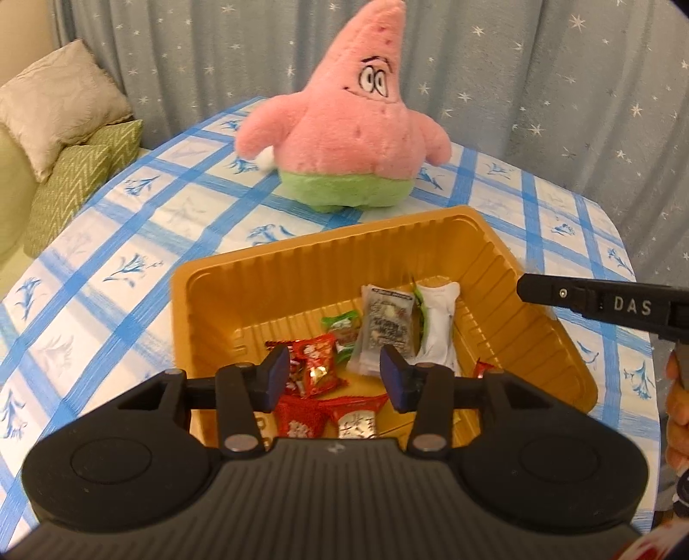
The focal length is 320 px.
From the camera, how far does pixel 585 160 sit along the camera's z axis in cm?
47.0

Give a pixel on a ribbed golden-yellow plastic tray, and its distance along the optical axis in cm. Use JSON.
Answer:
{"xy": [241, 284], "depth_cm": 24.5}

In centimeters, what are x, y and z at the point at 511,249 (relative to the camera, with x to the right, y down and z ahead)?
(22.0, -2.9, 35.7)

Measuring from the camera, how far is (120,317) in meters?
0.26

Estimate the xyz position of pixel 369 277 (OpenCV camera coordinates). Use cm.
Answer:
(3.0, 0.4, 28.6)

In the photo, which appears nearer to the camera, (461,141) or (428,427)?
(428,427)

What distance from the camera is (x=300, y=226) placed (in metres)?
0.35

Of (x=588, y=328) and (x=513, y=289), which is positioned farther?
(x=588, y=328)

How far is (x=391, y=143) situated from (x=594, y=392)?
0.28 metres

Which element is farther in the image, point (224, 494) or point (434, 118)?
point (434, 118)

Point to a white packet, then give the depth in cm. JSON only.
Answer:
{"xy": [437, 332], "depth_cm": 24.8}

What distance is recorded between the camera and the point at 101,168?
64.7cm

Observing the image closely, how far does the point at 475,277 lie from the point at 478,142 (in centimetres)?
36.5

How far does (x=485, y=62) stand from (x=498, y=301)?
0.41 meters

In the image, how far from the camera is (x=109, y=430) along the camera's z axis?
0.05 meters

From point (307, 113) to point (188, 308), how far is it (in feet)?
0.68

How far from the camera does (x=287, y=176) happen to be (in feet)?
1.06

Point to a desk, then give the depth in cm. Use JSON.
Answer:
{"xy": [142, 241], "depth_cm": 32.9}

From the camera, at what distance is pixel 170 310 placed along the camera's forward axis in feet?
0.90

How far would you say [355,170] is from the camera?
29.7cm

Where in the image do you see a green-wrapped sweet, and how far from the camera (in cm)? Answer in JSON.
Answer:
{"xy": [342, 323], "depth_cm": 26.0}
